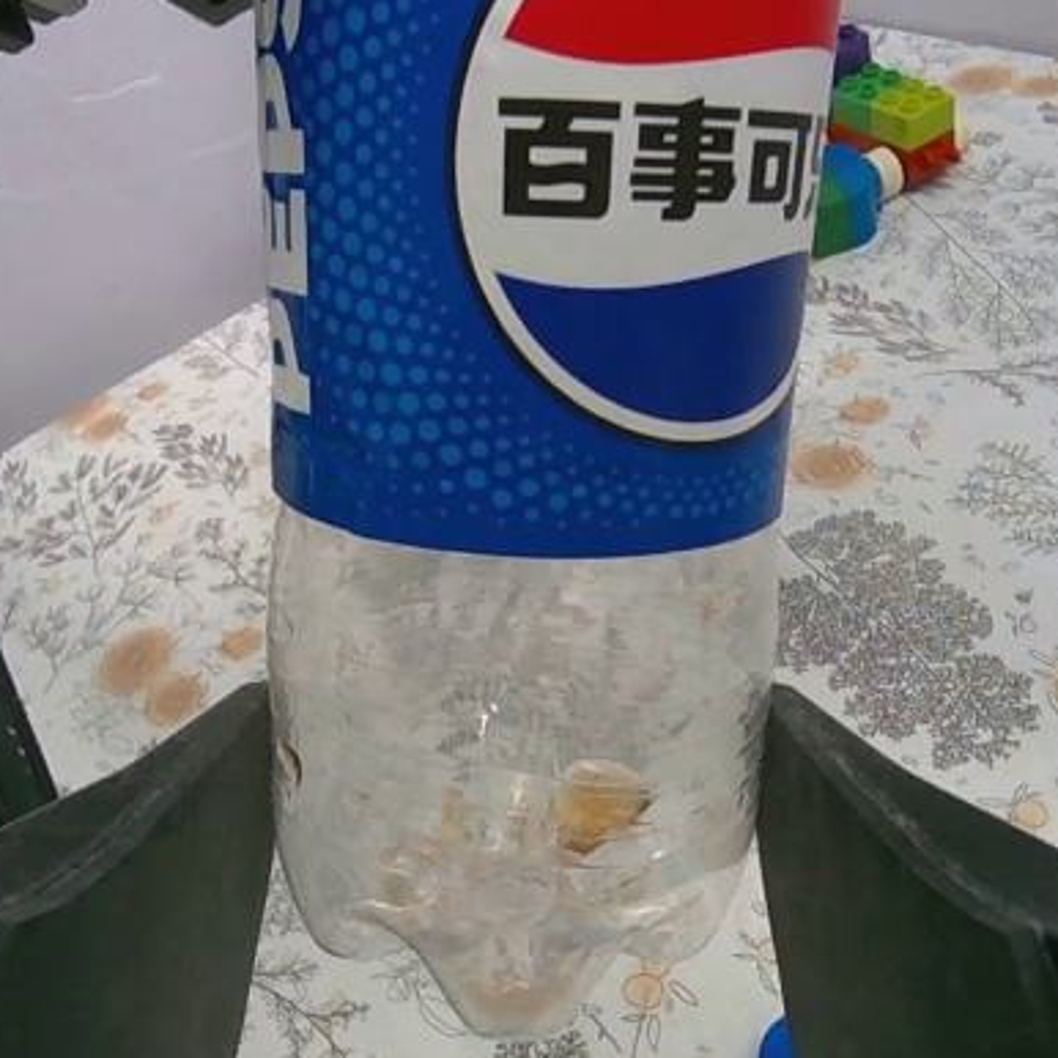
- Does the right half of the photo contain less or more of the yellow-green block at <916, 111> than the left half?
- more
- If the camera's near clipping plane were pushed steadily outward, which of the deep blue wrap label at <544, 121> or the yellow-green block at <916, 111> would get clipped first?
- the deep blue wrap label
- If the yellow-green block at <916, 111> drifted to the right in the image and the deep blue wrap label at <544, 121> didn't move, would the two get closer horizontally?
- no
